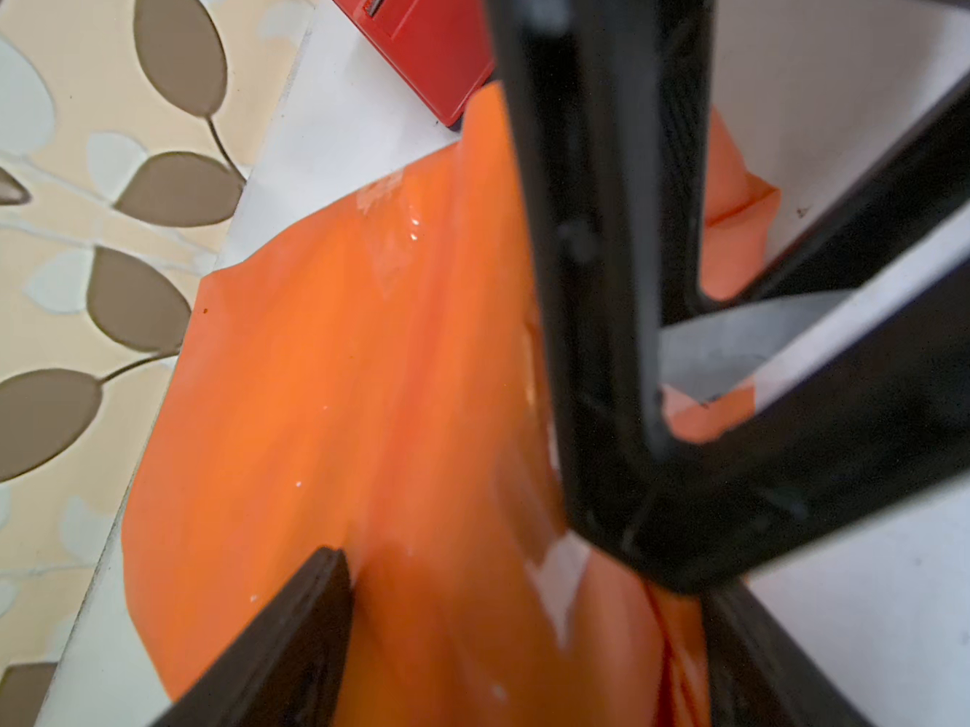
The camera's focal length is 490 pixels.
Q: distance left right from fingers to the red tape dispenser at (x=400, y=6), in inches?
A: left: 2.0 inches
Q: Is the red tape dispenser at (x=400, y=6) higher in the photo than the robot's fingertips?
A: yep
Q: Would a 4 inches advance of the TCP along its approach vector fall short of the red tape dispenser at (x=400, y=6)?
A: yep
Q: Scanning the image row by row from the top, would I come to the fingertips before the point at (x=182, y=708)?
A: yep
